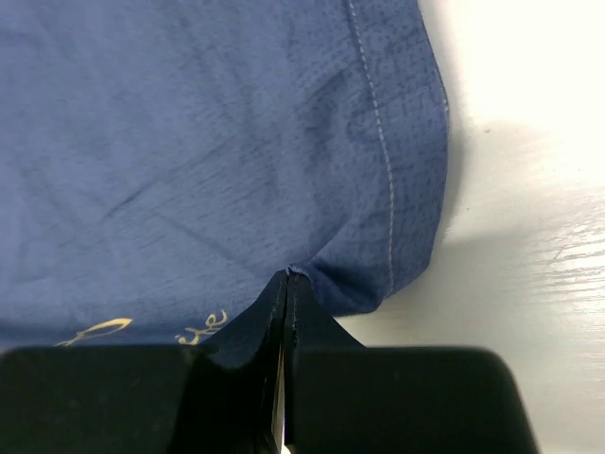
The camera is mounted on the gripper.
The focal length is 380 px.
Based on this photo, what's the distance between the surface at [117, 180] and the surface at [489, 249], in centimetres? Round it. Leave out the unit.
19
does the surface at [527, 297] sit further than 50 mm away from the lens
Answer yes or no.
yes
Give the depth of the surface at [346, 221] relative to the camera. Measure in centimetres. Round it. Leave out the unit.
14
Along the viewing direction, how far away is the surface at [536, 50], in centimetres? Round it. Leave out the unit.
11
